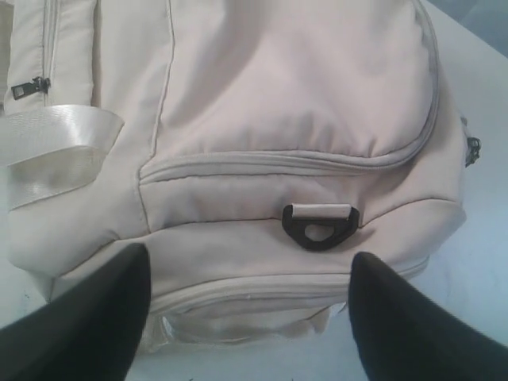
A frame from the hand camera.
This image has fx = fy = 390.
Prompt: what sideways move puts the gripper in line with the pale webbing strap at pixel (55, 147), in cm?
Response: The arm's lateral step to align the jaws with the pale webbing strap at pixel (55, 147) is 14.5 cm to the left.

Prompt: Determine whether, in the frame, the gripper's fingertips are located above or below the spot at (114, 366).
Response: The gripper's fingertips appear above the spot at (114, 366) in the frame.

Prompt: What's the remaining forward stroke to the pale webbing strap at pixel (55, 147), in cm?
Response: The forward distance from the fingertips along the gripper's pointing direction to the pale webbing strap at pixel (55, 147) is 18.4 cm.

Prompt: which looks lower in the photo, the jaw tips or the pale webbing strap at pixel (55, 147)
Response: The jaw tips are lower in the photo.

